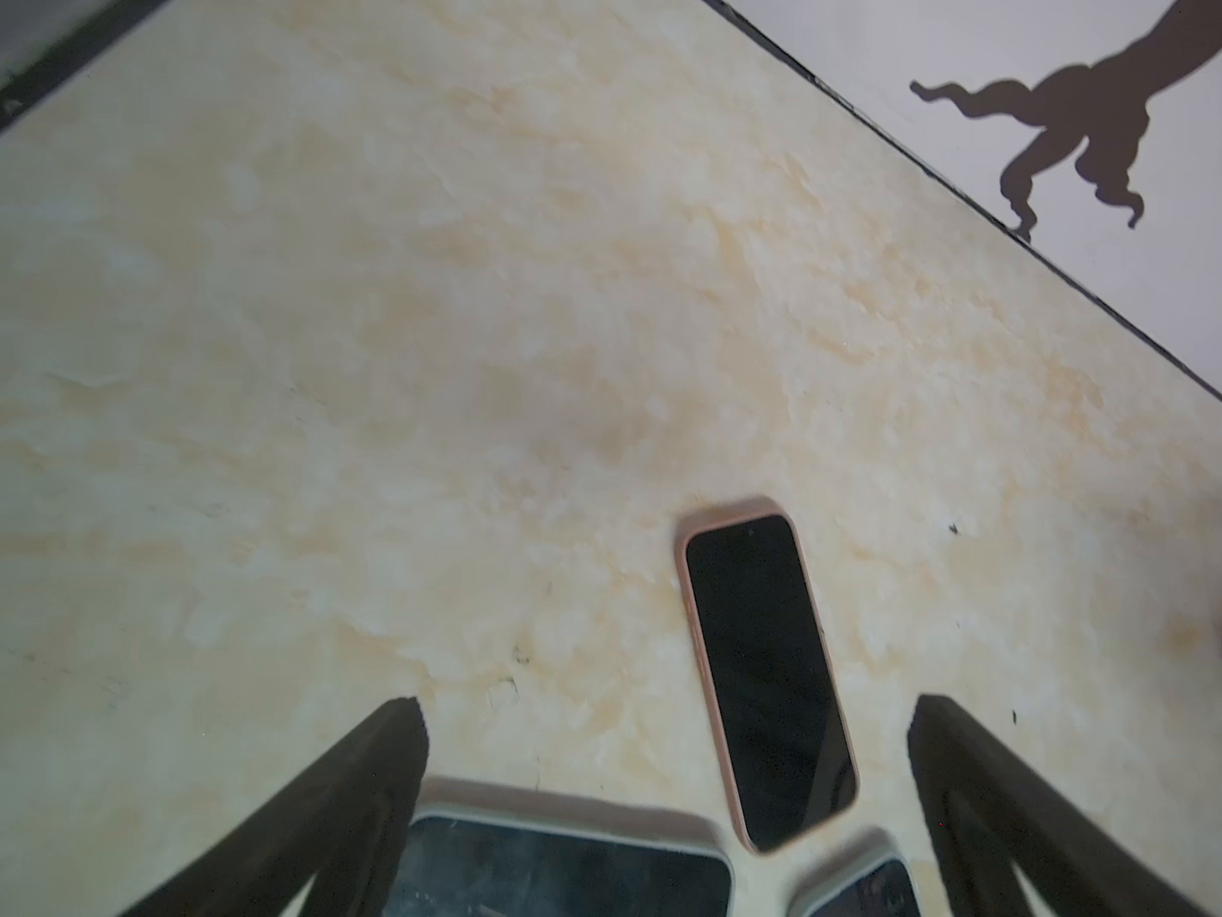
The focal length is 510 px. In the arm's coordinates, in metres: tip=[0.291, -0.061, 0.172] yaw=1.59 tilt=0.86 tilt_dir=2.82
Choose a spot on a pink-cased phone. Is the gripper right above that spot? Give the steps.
Pink-cased phone: at (768, 685)
Spot straight below the gripper: (533, 667)
Error right in the image ~ 0.123 m
Error up in the image ~ -0.010 m
Image right, in the arm's axes = (cos(yaw), sin(yaw)) = (cos(1.59), sin(1.59)) = (-0.019, 1.000)
Image up, in the arm's axes = (-sin(yaw), cos(yaw)) = (-1.000, -0.019)
Move = error right * image right + error up * image up = 0.123 * (-0.019, 1.000) + (-0.010) * (-1.000, -0.019) = (0.008, 0.123) m
Goal = tip + move = (0.291, -0.061) + (0.008, 0.123) = (0.299, 0.062) m
Length of the move = sqrt(0.008**2 + 0.123**2) = 0.123 m
Lined up (within 0.02 m)? 0.123 >= 0.02, so no
